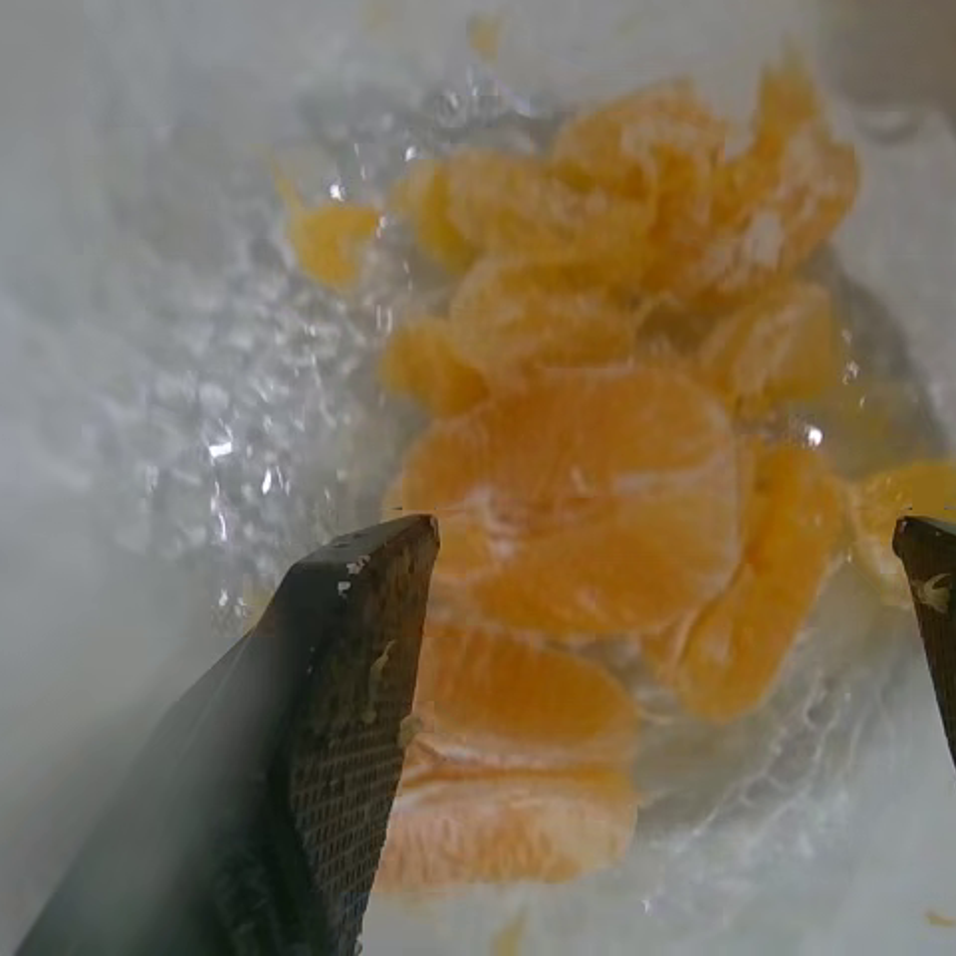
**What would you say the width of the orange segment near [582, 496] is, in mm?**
48 millimeters

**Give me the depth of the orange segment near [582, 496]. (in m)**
0.116 meters

